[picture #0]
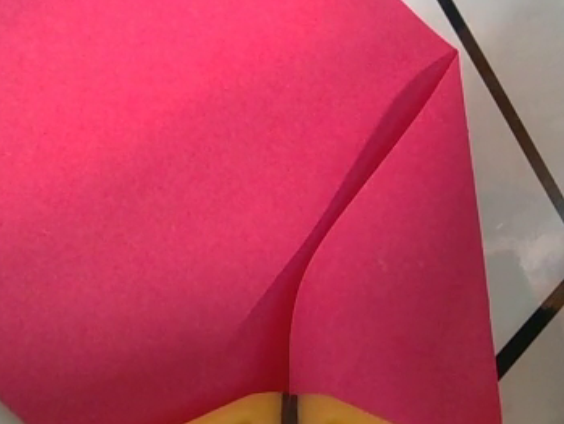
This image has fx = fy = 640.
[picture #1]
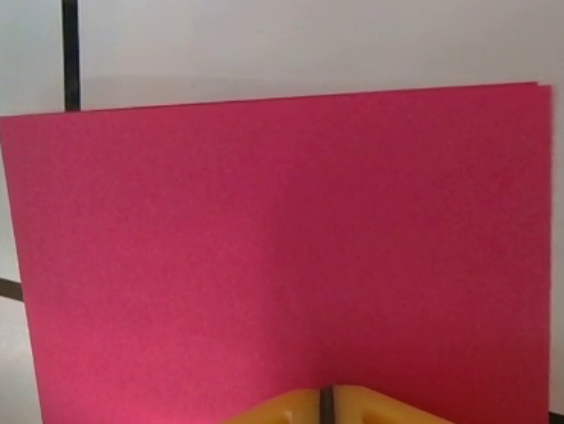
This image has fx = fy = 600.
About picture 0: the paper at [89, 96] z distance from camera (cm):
9.2
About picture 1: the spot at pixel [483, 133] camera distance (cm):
7.5
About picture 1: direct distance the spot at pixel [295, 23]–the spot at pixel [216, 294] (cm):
4.4
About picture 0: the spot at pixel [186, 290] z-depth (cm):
9.5
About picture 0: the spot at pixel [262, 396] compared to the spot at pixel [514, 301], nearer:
spot at pixel [262, 396]
